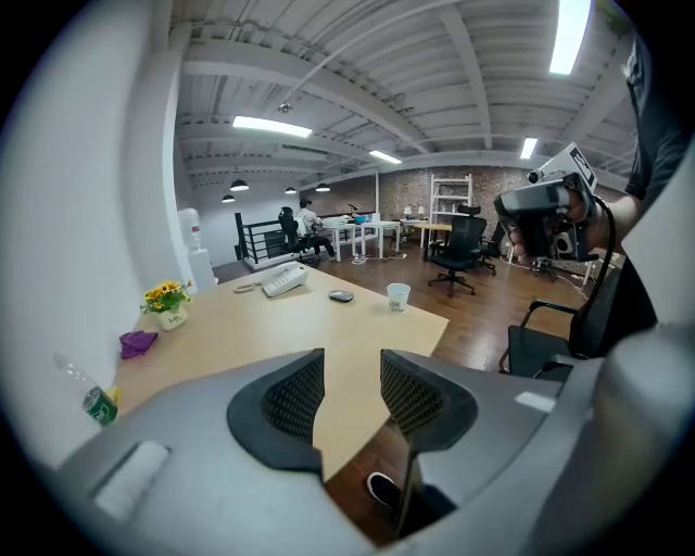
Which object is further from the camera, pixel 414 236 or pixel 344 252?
pixel 414 236

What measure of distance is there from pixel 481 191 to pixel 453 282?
3189 mm

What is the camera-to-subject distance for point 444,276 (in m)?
2.350

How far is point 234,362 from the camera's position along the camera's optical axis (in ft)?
1.134

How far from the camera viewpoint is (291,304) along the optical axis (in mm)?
619

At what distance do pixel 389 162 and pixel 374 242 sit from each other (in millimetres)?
2672

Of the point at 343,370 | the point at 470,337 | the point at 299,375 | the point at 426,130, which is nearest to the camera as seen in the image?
the point at 299,375

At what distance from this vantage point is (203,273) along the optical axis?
1.406 meters

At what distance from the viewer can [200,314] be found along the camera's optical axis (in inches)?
21.13

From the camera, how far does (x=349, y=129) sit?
9.545 ft

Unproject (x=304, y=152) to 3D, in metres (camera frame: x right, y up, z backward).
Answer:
(-1.124, 3.068, -3.493)

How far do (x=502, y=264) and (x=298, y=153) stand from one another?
560.0cm

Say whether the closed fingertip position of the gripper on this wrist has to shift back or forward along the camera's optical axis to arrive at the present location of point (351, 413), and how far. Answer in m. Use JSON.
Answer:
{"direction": "forward", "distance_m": 0.140}

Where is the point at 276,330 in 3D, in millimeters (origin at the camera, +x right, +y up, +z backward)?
(-228, -175, -473)

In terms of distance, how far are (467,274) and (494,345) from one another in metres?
1.790

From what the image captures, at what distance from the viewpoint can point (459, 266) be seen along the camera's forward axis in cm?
181.0

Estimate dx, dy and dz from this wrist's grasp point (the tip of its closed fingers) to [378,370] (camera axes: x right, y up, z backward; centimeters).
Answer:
(5.8, -16.5, -22.8)

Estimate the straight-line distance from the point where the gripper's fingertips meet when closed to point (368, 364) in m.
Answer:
0.296

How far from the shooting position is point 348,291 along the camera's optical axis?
2.187 feet

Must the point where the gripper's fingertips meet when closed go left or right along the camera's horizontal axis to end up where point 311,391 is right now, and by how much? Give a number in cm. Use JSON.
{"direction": "left", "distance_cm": 2.9}

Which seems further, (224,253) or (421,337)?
(224,253)

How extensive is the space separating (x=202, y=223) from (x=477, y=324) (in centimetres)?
644.1

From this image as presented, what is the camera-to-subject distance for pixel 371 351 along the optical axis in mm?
395

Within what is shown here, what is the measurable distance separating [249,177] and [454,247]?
600.9 cm

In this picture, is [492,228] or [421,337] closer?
[421,337]

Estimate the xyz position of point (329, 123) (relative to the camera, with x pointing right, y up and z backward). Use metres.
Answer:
(-0.398, 3.042, -2.591)

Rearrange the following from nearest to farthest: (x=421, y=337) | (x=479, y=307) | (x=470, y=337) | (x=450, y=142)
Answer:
1. (x=421, y=337)
2. (x=470, y=337)
3. (x=479, y=307)
4. (x=450, y=142)
